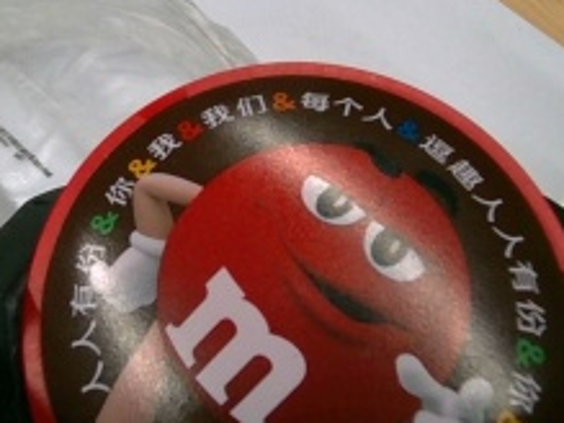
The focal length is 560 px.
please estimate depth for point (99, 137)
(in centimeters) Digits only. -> 28.7
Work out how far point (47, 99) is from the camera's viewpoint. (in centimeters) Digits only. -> 29.5
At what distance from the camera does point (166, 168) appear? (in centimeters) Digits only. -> 7.6
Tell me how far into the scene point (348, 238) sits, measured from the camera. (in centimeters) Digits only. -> 7.4
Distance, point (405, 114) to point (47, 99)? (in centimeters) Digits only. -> 26.5
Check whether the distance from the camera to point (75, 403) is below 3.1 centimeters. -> Nope
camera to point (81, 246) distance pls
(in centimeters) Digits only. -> 7.1
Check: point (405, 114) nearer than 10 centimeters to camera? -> Yep
